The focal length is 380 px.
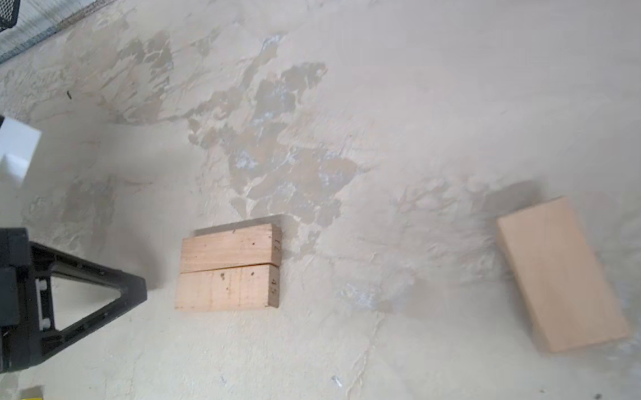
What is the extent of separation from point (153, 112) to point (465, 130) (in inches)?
10.71

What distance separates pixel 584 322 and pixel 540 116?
0.11 metres

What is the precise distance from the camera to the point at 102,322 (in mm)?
229

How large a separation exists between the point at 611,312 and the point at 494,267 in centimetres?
5.4

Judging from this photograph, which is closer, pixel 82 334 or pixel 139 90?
pixel 82 334

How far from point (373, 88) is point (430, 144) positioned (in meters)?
0.06

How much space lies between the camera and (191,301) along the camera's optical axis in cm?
24.8

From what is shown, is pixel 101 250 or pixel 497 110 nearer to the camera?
pixel 497 110

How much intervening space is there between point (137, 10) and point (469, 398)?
46.2 cm

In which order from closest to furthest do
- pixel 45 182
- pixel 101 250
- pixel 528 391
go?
pixel 528 391 < pixel 101 250 < pixel 45 182

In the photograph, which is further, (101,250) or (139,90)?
(139,90)

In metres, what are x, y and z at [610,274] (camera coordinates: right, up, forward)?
(0.136, -0.034, 0.187)

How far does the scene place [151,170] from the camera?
1.077 feet

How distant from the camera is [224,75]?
1.094 feet

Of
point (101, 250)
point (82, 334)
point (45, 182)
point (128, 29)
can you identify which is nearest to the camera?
point (82, 334)

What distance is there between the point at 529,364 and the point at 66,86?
0.51 metres

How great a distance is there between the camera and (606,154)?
206mm

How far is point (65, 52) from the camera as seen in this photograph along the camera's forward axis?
457 mm

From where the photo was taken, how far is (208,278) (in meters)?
0.25

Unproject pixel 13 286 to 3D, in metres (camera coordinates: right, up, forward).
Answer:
(-0.151, -0.040, 0.172)

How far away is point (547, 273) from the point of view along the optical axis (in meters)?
0.17

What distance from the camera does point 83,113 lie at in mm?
399

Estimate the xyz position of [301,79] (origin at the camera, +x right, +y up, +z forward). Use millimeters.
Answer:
(-16, 85, 299)
